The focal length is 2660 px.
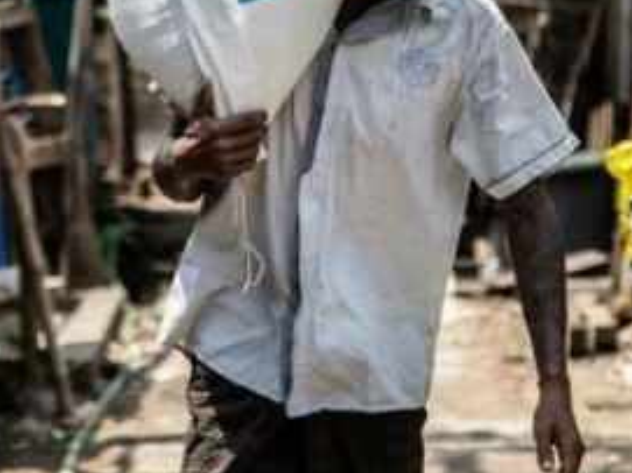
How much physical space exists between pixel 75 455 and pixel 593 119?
6727 millimetres

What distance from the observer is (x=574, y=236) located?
15609 millimetres

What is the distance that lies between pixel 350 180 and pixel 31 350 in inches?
296

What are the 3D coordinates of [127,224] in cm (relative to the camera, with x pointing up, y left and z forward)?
(8, 126, 1777)

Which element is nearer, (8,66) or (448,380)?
(448,380)

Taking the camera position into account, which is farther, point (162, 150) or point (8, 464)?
point (8, 464)

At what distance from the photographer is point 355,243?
442 cm

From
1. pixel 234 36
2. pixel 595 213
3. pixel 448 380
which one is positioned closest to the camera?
pixel 234 36

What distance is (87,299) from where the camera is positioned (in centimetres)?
1482

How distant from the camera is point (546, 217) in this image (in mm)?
4564

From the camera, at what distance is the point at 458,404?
482 inches

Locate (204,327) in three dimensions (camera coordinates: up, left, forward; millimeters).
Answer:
(-152, 188, 4479)

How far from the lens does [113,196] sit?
18155mm

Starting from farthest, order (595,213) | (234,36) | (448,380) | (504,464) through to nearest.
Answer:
(595,213)
(448,380)
(504,464)
(234,36)

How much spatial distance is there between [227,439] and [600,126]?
12.3m

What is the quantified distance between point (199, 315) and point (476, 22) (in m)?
0.68

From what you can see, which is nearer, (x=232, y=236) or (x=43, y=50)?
(x=232, y=236)

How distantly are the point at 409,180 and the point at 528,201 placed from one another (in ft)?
0.77

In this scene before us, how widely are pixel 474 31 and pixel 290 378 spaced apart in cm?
66

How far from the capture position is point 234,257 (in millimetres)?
4447

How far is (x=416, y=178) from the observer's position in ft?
14.6

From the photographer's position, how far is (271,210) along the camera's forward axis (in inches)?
174

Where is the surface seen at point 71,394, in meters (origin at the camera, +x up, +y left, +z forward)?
(-0.71, 1.09, 11.92)
